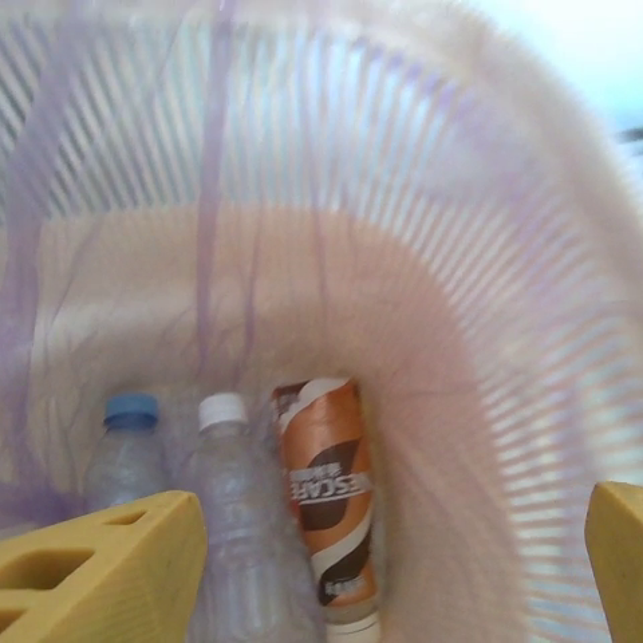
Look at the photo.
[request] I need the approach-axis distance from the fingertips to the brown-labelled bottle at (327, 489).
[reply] 16.8 cm
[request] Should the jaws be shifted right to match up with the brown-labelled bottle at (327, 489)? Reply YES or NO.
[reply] NO
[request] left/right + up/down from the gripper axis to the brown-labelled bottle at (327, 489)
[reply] left: 3.7 cm / down: 15.9 cm
